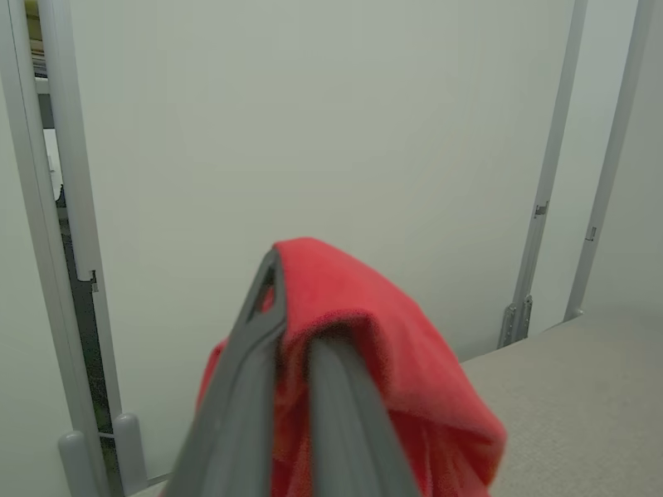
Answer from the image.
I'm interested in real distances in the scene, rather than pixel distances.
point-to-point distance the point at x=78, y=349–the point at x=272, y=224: 34.7 cm
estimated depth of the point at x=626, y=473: 44.4 cm
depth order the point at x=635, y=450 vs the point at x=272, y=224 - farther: The point at x=272, y=224
